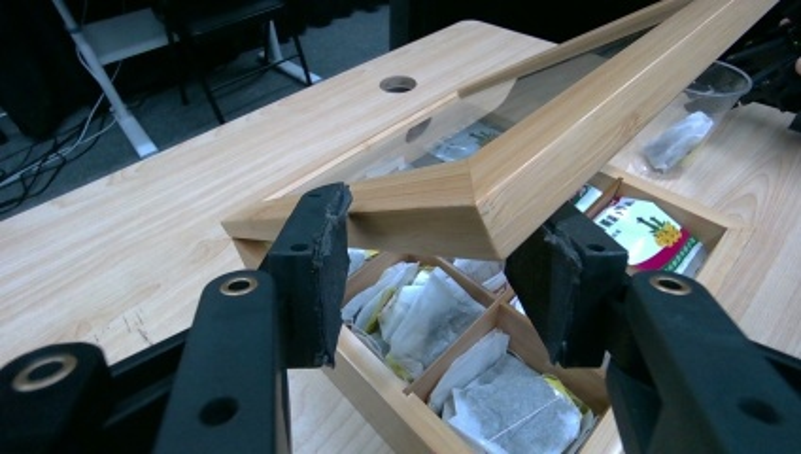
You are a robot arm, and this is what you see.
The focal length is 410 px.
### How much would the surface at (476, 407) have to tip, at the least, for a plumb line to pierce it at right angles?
32 degrees

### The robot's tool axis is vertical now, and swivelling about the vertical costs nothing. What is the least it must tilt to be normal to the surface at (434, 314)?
38 degrees

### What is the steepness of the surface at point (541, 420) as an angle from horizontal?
10 degrees

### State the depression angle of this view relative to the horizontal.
45 degrees

